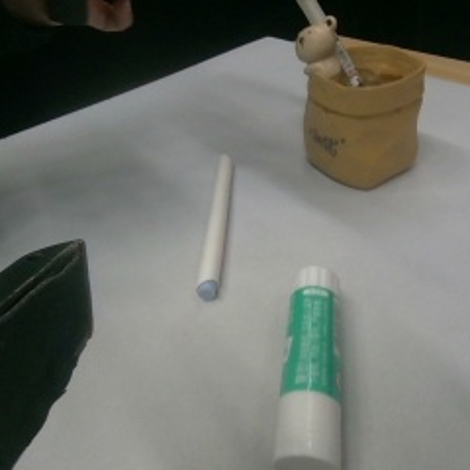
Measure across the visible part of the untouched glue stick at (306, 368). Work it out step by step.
Physical size ~ 2.3 cm
Opposite edges: (284, 368), (339, 368)
Apparent size = 339 - 284 = 55 px
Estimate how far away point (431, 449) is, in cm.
16.9
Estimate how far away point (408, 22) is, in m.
1.336
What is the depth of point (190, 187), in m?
0.340
